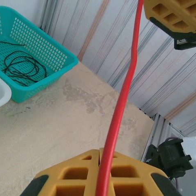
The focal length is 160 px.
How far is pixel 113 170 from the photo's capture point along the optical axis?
0.233ft

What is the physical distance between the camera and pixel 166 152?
0.43 metres

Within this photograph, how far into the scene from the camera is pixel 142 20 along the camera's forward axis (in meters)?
0.62

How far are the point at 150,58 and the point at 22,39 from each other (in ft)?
1.70

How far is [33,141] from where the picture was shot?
40.9cm

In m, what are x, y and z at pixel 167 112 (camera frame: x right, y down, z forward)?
(0.324, 0.067, 0.737)

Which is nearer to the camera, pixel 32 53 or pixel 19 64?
pixel 19 64

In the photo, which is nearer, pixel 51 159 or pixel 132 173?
pixel 132 173

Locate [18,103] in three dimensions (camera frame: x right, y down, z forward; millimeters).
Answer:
(-231, 16, 459)

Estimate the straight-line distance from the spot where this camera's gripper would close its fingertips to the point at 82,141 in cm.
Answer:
39.6

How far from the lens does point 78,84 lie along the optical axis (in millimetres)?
639

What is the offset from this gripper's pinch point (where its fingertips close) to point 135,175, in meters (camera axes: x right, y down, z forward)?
(0.015, -0.002, -0.028)

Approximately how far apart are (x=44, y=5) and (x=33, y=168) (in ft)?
2.38

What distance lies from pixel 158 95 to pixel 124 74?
0.591 ft

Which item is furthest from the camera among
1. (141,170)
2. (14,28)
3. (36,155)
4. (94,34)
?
(94,34)

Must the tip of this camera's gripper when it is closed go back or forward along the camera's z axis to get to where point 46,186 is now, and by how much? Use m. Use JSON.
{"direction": "back", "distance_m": 0.038}

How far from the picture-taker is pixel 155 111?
0.77 metres

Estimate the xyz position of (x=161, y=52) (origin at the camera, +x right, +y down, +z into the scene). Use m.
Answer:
(0.257, -0.184, 0.637)

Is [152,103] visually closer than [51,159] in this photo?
No

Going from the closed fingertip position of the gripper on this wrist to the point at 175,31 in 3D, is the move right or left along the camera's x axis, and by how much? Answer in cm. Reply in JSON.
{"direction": "right", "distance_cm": 6.5}

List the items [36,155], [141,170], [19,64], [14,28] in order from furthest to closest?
[14,28]
[19,64]
[36,155]
[141,170]

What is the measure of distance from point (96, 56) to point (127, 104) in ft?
0.91

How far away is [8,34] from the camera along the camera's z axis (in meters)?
0.61

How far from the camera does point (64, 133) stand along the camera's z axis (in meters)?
0.47

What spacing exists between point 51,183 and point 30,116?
431 mm

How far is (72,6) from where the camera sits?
0.72 metres

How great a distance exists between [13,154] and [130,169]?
0.38 metres
